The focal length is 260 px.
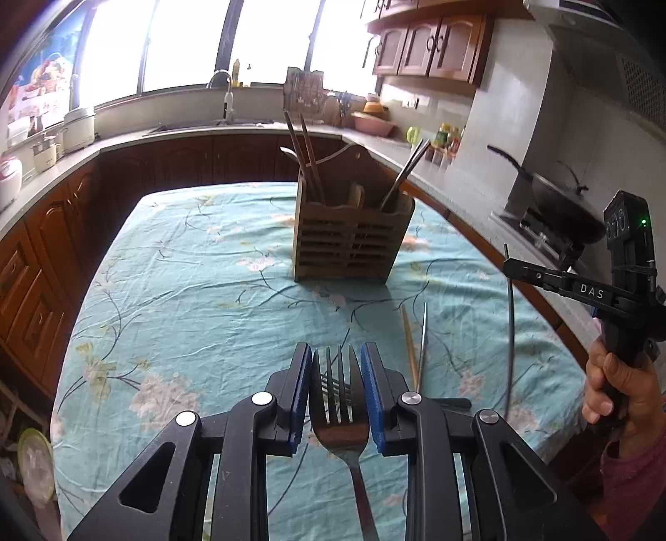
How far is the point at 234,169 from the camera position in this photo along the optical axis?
1.133m

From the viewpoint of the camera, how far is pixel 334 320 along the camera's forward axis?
0.324 metres

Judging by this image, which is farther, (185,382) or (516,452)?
(185,382)

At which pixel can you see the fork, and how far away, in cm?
(341,420), 9.5 cm

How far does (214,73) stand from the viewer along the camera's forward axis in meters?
1.269

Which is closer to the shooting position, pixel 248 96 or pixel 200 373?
pixel 200 373

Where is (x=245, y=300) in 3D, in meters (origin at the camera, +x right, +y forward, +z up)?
(-0.114, 0.320, -0.031)

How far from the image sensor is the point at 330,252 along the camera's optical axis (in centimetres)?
34.9

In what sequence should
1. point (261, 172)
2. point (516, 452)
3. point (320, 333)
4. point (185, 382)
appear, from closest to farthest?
1. point (516, 452)
2. point (185, 382)
3. point (320, 333)
4. point (261, 172)

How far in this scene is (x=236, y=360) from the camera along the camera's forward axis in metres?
0.252

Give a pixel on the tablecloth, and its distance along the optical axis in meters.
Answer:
(200, 266), 0.355 meters

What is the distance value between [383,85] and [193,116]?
1.342 metres

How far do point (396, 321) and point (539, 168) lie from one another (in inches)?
36.27

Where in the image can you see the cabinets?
[45,258]

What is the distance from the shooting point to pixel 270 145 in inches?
44.41

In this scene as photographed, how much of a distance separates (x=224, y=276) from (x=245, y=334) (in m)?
0.107

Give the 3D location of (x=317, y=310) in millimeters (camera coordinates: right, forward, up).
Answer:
(-22, 332, -44)

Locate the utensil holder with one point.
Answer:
(350, 245)

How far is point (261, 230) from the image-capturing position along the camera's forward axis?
1.498 feet

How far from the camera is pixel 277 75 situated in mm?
1418

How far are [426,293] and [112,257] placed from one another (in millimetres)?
534
